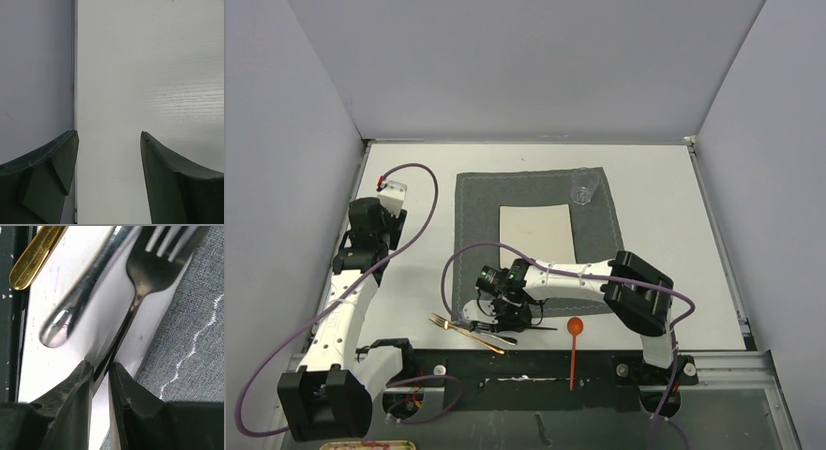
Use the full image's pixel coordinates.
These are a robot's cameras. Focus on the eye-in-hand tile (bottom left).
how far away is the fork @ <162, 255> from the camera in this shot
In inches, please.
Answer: 4.1
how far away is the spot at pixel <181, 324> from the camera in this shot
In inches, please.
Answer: 4.9
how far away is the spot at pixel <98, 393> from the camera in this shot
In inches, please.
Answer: 6.5
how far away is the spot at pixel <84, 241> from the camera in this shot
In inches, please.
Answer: 4.2
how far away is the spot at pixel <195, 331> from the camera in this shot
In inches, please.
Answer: 5.0
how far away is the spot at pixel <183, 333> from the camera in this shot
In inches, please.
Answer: 5.0
